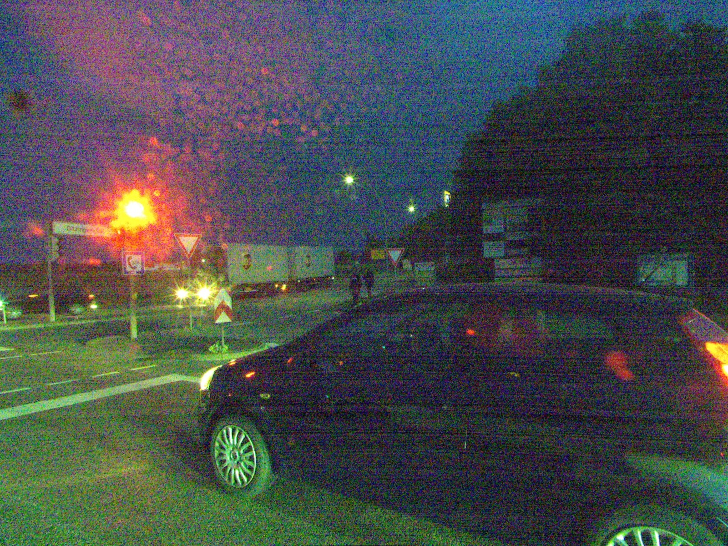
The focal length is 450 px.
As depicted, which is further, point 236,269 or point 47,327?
point 236,269

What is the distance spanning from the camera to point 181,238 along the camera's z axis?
13459 mm

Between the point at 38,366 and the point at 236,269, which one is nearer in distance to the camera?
the point at 38,366

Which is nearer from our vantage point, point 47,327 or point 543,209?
point 47,327

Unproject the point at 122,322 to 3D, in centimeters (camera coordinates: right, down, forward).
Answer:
(-934, 184, 1709)

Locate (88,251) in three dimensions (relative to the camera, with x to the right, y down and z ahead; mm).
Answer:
(-6967, -514, 11237)

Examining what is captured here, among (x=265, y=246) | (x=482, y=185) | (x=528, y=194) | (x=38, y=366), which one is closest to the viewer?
(x=38, y=366)

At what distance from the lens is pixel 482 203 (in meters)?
25.2

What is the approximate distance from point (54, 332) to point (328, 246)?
32209 millimetres

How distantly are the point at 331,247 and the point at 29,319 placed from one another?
29.1 metres

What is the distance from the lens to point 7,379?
703 centimetres

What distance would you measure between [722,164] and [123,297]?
3516 cm

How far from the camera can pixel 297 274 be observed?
39461 millimetres

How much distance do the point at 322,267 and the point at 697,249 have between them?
97.8ft

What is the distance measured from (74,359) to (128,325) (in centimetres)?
774

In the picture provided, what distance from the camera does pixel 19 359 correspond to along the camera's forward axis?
29.3 feet

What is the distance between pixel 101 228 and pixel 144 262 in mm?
8363

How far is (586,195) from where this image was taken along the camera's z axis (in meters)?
20.5

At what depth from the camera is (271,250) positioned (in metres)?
35.7

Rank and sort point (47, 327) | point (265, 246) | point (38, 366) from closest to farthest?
1. point (38, 366)
2. point (47, 327)
3. point (265, 246)

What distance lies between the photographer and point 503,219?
25.2 m

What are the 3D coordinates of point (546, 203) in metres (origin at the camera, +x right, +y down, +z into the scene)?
(8.35, -3.06, 20.58)

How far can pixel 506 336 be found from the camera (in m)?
2.47
